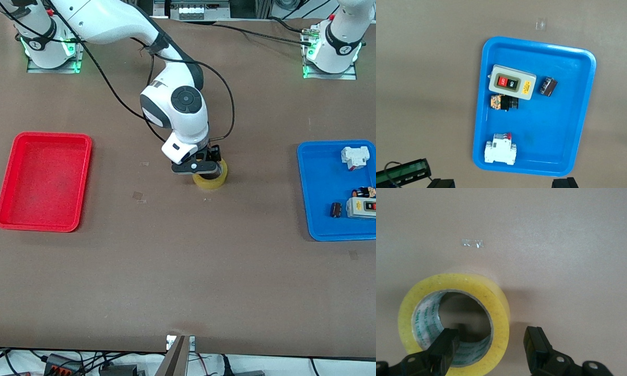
distance from camera to the blue tray at (584, 94)? I need it in centimeters.
51.5 cm

I want to know how far pixel (586, 112) is from the camera. I need it in centimeters.
55.3 cm

What is the distance between the camera and pixel (537, 174)? I need it in centimeters.
56.5 cm

What is the distance between pixel (579, 96) and the blue tray at (584, 94), measured point to point? I need it in centimeters.
1.9 cm

Quick one: depth of pixel (595, 127)? I need it in centimeters.
56.2 cm

How far is pixel (572, 57) from me, looking through this camera? I need it in centimeters.
51.9 cm

Looking at this photo, what's the depth of pixel (597, 121)? I need it in centimeters.
55.8 cm

Less than 79 cm between the lens and pixel (579, 96)? Reply YES or NO.
YES

